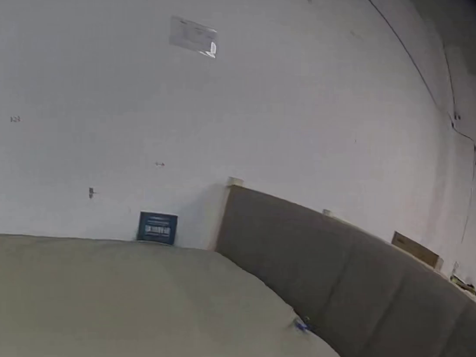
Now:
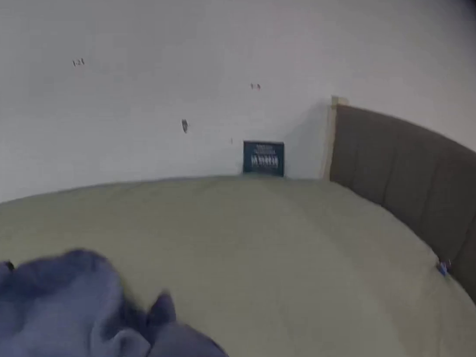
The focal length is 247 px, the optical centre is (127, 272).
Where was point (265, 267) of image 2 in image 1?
[119, 320]
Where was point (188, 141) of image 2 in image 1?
[92, 206]
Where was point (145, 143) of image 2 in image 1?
[55, 203]
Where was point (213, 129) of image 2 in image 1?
[116, 199]
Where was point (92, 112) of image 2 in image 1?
[15, 167]
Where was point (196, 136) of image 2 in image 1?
[99, 203]
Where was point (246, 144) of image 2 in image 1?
[143, 214]
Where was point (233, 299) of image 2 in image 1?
[85, 343]
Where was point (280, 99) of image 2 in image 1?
[180, 178]
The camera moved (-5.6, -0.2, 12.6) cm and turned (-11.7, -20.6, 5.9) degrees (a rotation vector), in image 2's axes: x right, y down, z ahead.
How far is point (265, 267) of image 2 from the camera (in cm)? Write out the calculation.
Same point in image 1: (119, 320)
Lens distortion: too large to triangulate
Depth ≈ 37.0 cm
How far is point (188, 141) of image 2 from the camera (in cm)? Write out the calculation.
Same point in image 1: (92, 206)
Lens distortion: too large to triangulate
Depth ≈ 79.2 cm
